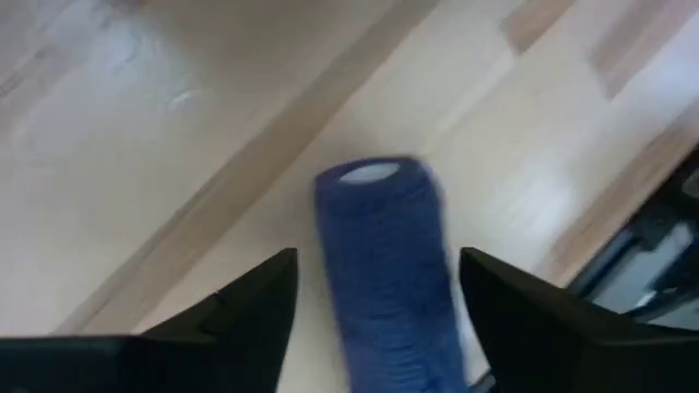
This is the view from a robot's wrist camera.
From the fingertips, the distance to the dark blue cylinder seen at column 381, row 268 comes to 0.4 cm.
